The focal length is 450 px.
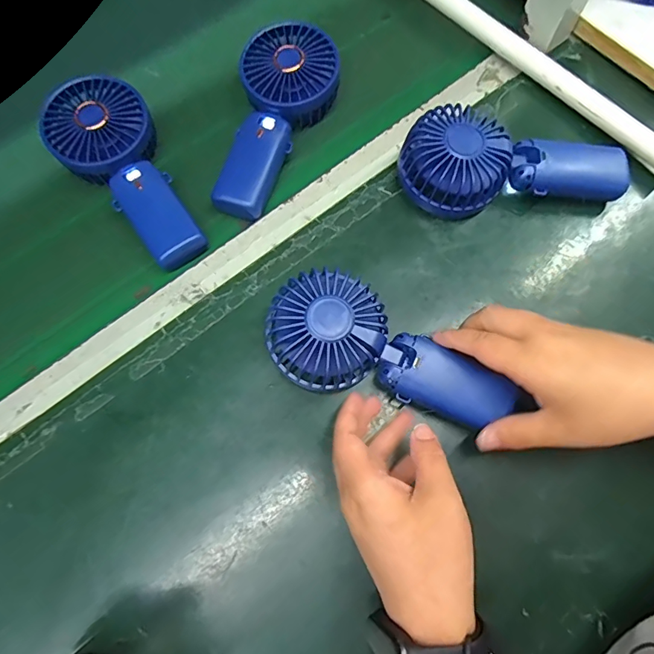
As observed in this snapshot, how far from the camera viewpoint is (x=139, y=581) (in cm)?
30.5

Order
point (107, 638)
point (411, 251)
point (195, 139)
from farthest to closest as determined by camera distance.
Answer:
point (195, 139)
point (411, 251)
point (107, 638)

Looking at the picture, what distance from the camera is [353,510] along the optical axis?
25.8cm

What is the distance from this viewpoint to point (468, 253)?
374 millimetres

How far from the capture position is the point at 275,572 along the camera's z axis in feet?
1.004

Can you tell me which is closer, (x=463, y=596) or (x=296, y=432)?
(x=463, y=596)

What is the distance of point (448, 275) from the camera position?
0.368m

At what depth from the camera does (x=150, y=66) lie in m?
0.458

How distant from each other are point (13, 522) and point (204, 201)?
0.928 feet

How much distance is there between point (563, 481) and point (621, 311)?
5.79 inches

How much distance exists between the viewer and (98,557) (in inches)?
12.21

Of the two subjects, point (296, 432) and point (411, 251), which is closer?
point (296, 432)

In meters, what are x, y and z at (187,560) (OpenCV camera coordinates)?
(-0.095, 0.158, 0.306)

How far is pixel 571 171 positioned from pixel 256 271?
0.267 meters

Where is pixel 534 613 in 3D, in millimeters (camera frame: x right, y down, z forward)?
(137, 190, 299)

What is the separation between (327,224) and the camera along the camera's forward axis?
0.380 metres

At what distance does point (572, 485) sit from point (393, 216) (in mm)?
246

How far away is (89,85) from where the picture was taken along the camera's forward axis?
0.390 meters

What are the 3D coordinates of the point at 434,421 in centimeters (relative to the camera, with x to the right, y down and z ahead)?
(8.1, 7.1, 34.1)

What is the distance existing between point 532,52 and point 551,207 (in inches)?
5.88

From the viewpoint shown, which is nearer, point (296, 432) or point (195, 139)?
point (296, 432)

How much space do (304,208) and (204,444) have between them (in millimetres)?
211

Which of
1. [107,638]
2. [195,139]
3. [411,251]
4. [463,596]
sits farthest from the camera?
[195,139]
